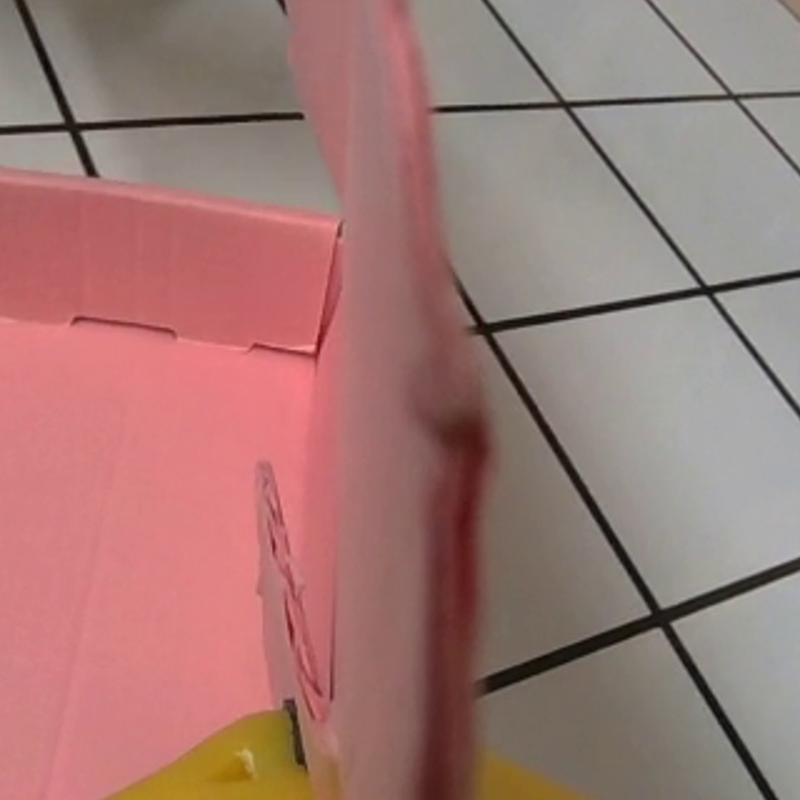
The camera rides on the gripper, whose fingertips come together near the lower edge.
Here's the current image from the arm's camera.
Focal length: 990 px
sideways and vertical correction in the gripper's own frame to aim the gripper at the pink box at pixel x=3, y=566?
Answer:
6.8 cm to the left / 4.8 cm down
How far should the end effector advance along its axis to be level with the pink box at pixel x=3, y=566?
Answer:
10.3 cm
